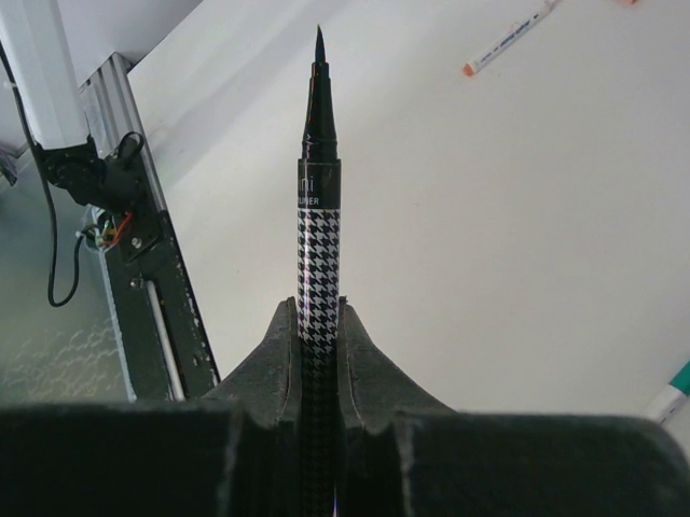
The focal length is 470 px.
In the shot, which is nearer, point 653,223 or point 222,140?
point 653,223

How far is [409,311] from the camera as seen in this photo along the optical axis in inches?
16.81

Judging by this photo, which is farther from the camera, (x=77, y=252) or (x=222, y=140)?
(x=77, y=252)

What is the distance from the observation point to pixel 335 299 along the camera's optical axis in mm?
106

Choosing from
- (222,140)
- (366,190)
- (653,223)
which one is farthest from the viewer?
(222,140)

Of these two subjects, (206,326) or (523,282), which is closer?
(523,282)

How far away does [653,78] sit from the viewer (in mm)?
387

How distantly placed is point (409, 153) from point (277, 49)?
0.260m

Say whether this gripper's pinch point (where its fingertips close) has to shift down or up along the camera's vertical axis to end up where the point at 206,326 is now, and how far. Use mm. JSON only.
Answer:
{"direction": "down", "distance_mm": 62}

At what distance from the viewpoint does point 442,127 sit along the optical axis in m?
0.462

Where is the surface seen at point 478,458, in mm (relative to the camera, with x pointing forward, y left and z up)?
(33, -9, -14)

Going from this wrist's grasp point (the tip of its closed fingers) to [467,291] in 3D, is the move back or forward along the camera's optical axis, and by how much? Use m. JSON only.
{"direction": "forward", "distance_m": 0.259}

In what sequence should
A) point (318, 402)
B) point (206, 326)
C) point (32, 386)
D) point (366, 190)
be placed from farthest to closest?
1. point (32, 386)
2. point (206, 326)
3. point (366, 190)
4. point (318, 402)

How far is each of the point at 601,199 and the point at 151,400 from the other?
50.4cm

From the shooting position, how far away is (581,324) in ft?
1.189

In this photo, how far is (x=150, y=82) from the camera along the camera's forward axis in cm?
71.3

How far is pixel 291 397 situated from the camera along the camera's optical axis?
78 millimetres

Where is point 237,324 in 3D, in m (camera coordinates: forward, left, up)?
(0.510, 0.119, -0.073)

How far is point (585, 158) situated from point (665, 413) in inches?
7.97

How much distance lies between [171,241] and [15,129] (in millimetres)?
490

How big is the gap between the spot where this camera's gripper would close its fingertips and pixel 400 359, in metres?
0.285

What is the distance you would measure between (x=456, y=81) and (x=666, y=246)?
24.1 cm

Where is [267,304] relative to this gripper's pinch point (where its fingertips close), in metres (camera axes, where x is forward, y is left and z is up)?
(0.350, 0.076, -0.032)

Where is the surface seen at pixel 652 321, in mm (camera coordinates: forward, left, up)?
(343, -222, -46)

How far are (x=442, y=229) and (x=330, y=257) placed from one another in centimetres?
34.5

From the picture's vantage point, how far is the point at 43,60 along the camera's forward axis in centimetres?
43.8

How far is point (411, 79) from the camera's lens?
0.493m
